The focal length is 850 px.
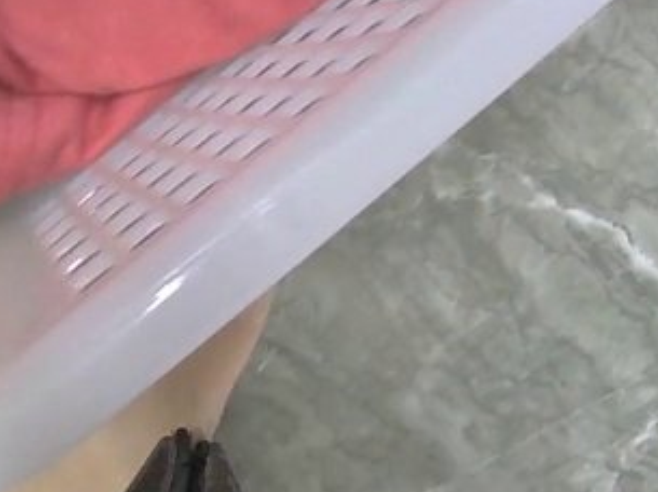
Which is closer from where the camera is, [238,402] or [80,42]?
[80,42]

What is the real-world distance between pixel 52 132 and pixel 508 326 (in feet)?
0.434

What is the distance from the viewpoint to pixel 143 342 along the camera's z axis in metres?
0.110

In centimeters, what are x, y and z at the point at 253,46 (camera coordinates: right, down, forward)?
(-1.7, -4.3, 18.8)

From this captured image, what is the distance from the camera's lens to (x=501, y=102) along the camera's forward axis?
0.241 m

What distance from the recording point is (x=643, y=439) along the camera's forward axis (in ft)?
0.826

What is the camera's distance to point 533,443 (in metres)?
0.242

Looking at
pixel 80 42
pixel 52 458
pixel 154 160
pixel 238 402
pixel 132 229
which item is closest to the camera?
pixel 52 458

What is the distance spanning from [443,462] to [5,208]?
134mm

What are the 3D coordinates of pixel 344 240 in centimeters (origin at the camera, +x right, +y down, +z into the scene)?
(0.4, -0.1, 22.8)

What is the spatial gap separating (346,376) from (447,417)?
0.032 meters

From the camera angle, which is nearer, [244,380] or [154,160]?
[154,160]

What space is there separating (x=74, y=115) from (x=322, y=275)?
0.249 feet

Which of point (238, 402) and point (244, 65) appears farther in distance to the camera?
point (238, 402)

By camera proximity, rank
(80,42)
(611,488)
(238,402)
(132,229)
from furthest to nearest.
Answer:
(611,488)
(238,402)
(80,42)
(132,229)

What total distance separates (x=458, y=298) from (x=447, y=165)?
3.6cm

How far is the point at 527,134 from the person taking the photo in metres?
0.243

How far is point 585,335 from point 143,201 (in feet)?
0.488

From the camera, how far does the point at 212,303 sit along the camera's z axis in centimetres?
11.3

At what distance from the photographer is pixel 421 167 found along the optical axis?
234mm

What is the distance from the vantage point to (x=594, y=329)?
0.248 m

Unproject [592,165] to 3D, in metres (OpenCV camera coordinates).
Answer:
(0.072, -0.022, 0.248)

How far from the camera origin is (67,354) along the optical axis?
109 mm
